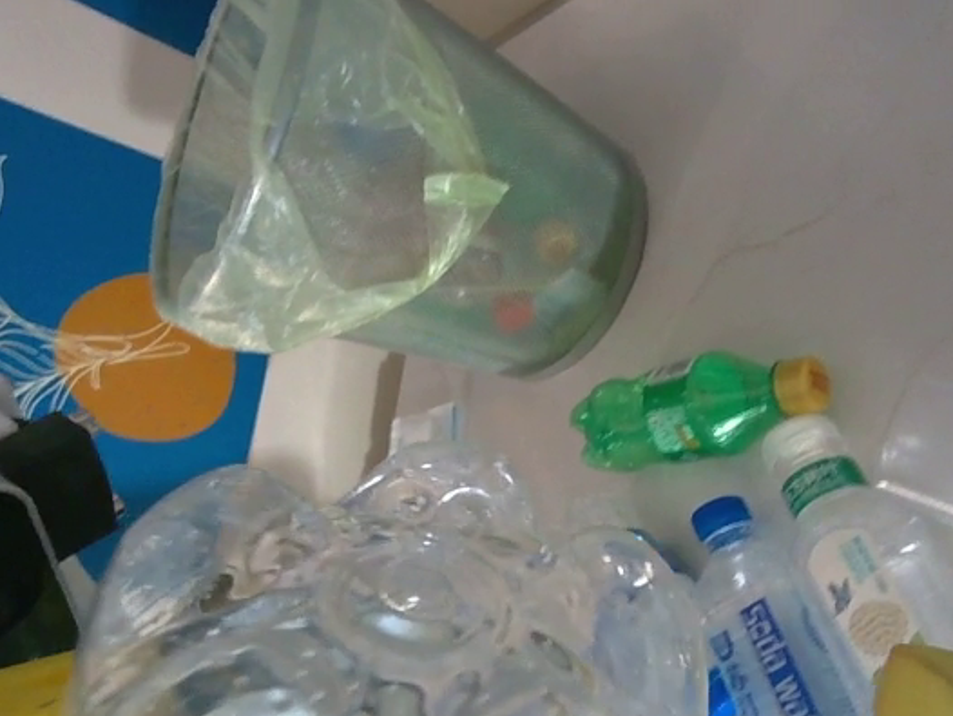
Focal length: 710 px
(1) If someone wants the gripper to back off from the green bottle @ x=709, y=405, which way, left or right, should they move it in the camera's view?
Solution: Left
(2) Say someone nudges the blue cap @ x=721, y=522 straight away from the middle of the picture. Would it slide right or left?
Solution: Right
